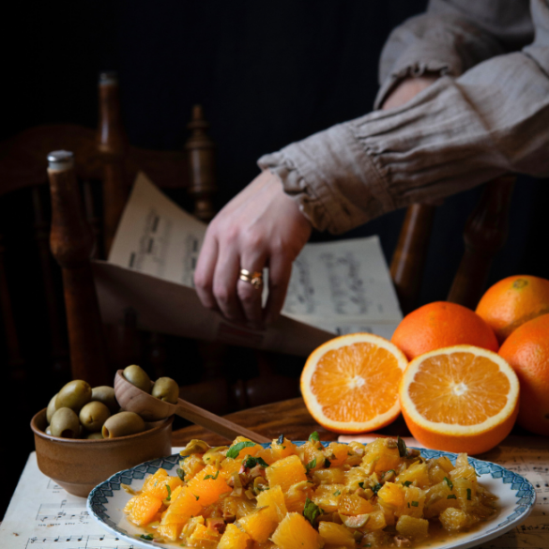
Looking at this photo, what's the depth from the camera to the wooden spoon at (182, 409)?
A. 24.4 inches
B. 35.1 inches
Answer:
A. 24.4 inches
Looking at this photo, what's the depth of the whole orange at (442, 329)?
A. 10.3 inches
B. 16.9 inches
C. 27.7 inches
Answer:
C. 27.7 inches
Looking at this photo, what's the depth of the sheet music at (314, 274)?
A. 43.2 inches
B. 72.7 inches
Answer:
A. 43.2 inches
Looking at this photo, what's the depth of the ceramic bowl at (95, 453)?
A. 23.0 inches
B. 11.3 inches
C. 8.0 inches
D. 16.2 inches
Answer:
A. 23.0 inches
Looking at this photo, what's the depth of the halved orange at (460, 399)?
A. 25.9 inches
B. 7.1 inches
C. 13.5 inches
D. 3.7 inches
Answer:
A. 25.9 inches
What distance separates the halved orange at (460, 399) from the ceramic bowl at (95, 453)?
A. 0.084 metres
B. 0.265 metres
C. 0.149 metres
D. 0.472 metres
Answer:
B. 0.265 metres
